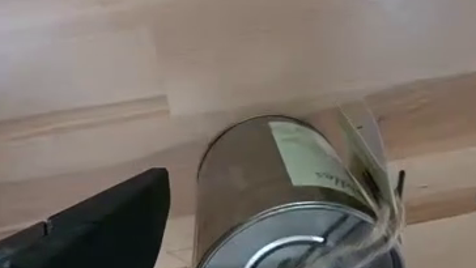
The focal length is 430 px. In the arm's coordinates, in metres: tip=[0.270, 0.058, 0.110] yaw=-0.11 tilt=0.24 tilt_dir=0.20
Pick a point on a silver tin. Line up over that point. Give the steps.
Silver tin: pixel (268, 217)
Where the gripper would land: (252, 95)
Offset right in the image ≈ -0.010 m (measured in the arm's xy plane; from this camera angle, the point appears right of the landing spot)
Offset up in the image ≈ -0.019 m
Image right, in the arm's axes = (cos(yaw), sin(yaw)) = (cos(-0.11), sin(-0.11)) = (0.994, -0.110)
Image up, in the arm's axes = (-sin(yaw), cos(yaw)) = (0.110, 0.994)
Move = offset right × image right + offset up × image up = -0.010 × (0.994, -0.110) + (-0.019) × (0.110, 0.994) = (-0.012, -0.018) m
New position = tip + move = (0.270, 0.058) + (-0.012, -0.018) = (0.258, 0.040) m
Distance to move = √((-0.012)² + (-0.018)²) = 0.022 m
Lined up to begin with (within 0.02 m)? 0.022 ≥ 0.02, so no
